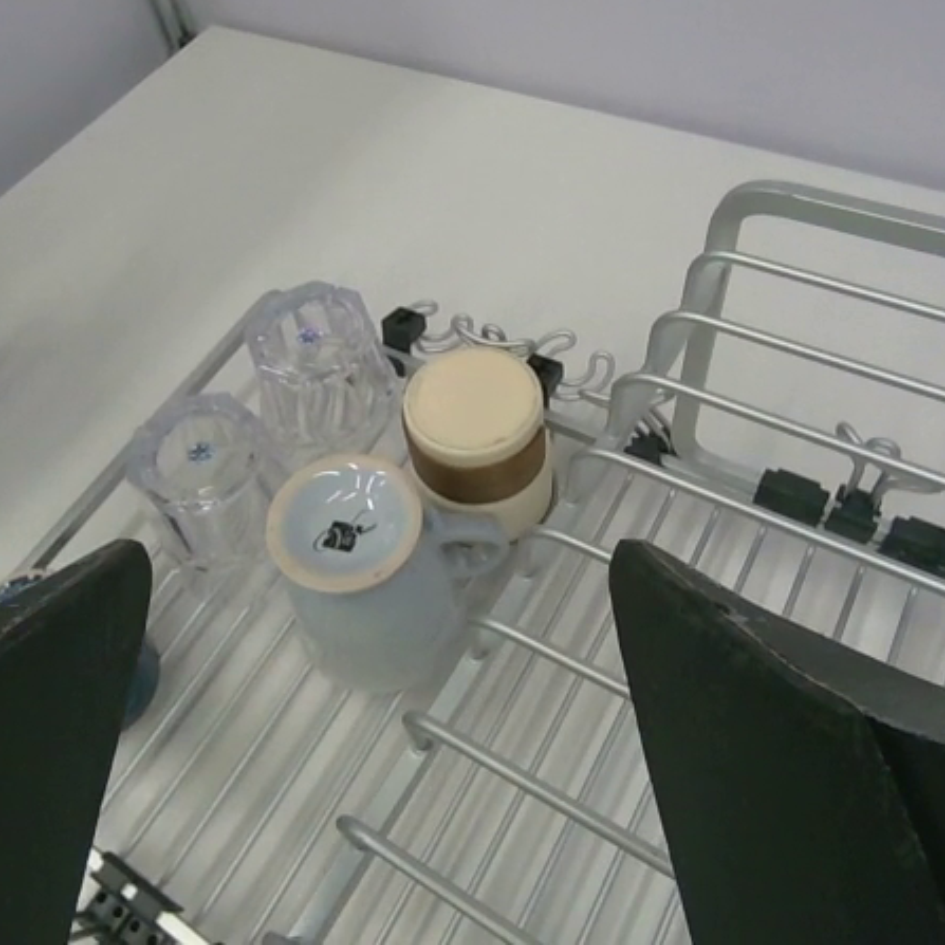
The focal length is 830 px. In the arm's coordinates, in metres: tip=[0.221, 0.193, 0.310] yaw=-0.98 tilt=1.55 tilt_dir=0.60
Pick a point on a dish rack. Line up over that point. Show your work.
Dish rack: at (284, 806)
Where the gripper would land: (481, 883)
Error right in the picture ≈ -0.096 m
Error up in the picture ≈ 0.038 m
Picture right, in the arm's axes = (cos(yaw), sin(yaw)) = (cos(-0.98), sin(-0.98)) = (0.557, -0.830)
Picture up, in the arm's axes = (-sin(yaw), cos(yaw)) = (0.830, 0.557)
Move = error right · picture right + error up · picture up = -0.096 · (0.557, -0.830) + 0.038 · (0.830, 0.557) = (-0.022, 0.101) m
Target = tip + move = (0.221, 0.193) + (-0.022, 0.101) = (0.199, 0.294) m
Length of the move = √((-0.022)² + 0.101²) = 0.103 m
Lined up before the move (within 0.02 m)? 0.103 ≥ 0.02, so no
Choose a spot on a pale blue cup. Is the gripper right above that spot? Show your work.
Pale blue cup: at (368, 559)
Where the gripper would land: (481, 883)
Error right in the picture ≈ -0.031 m
Error up in the picture ≈ 0.095 m
Picture right, in the arm's axes = (cos(yaw), sin(yaw)) = (cos(-0.98), sin(-0.98)) = (0.557, -0.830)
Picture up, in the arm's axes = (-sin(yaw), cos(yaw)) = (0.830, 0.557)
Move = error right · picture right + error up · picture up = -0.031 · (0.557, -0.830) + 0.095 · (0.830, 0.557) = (0.062, 0.079) m
Target = tip + move = (0.221, 0.193) + (0.062, 0.079) = (0.283, 0.272) m
Length of the move = √(0.062² + 0.079²) = 0.100 m
Lined up (within 0.02 m)? 0.100 ≥ 0.02, so no
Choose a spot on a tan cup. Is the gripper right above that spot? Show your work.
Tan cup: at (476, 436)
Where the gripper would land: (481, 883)
Error right in the picture ≈ 0.016 m
Error up in the picture ≈ 0.157 m
Picture right, in the arm's axes = (cos(yaw), sin(yaw)) = (cos(-0.98), sin(-0.98)) = (0.557, -0.830)
Picture up, in the arm's axes = (-sin(yaw), cos(yaw)) = (0.830, 0.557)
Move = error right · picture right + error up · picture up = 0.016 · (0.557, -0.830) + 0.157 · (0.830, 0.557) = (0.139, 0.074) m
Target = tip + move = (0.221, 0.193) + (0.139, 0.074) = (0.360, 0.267) m
Length of the move = √(0.139² + 0.074²) = 0.157 m
Lined up (within 0.02 m)? 0.157 ≥ 0.02, so no
